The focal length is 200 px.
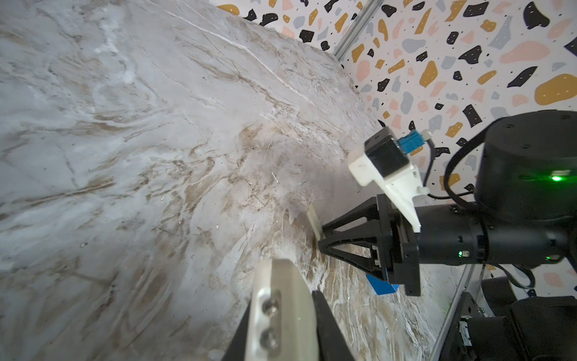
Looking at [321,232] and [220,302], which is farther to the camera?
[321,232]

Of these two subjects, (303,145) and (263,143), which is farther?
(303,145)

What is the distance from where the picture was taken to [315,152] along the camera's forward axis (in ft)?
1.242

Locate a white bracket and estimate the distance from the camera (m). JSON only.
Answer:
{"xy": [397, 184], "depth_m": 0.182}

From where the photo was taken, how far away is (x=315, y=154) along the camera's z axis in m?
0.374

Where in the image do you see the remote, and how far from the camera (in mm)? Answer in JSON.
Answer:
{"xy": [283, 293], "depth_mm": 64}

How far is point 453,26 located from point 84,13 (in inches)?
30.45

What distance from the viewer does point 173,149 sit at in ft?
0.763

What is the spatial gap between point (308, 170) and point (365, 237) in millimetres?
157

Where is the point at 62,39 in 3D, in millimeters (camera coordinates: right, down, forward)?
(-245, -156, 224)

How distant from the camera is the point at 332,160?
396mm

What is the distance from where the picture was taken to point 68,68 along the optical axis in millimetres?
212

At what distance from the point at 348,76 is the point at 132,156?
0.693 metres

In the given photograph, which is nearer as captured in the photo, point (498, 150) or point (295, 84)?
point (498, 150)

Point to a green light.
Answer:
(556, 178)

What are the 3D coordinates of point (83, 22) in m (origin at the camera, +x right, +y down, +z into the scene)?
(-0.245, -0.191, 0.248)

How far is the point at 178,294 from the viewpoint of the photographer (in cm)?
17.4

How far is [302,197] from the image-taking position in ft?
1.003

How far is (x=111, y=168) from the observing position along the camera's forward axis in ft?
0.627

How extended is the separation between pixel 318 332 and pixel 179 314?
0.486 feet
